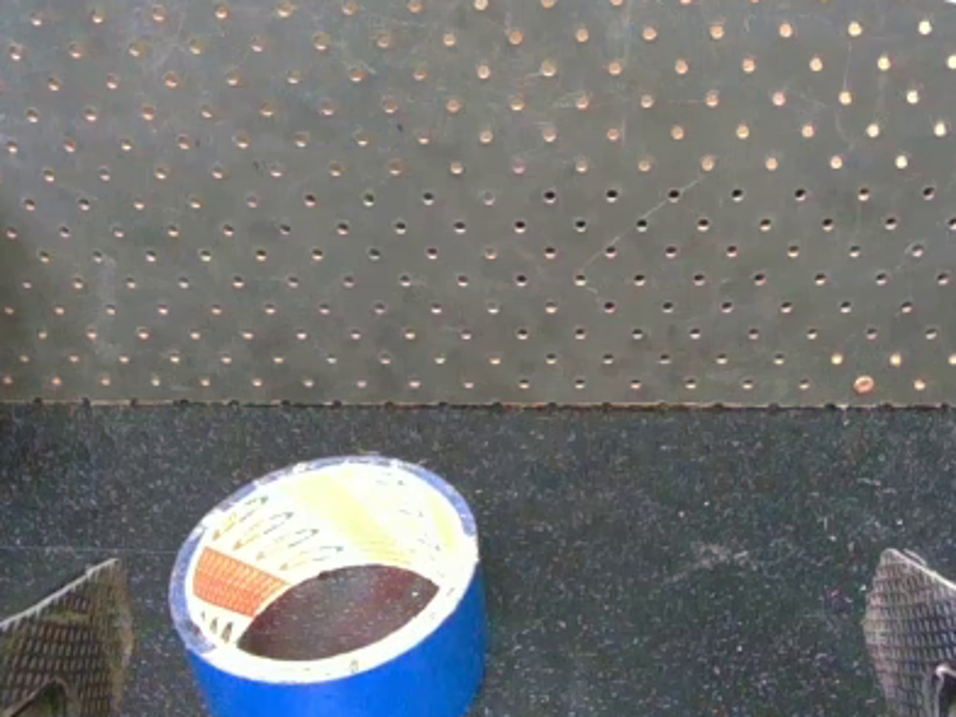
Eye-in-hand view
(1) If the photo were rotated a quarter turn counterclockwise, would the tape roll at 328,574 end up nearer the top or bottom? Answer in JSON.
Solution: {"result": "bottom"}
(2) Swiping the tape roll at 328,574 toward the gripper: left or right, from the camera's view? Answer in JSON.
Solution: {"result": "right"}
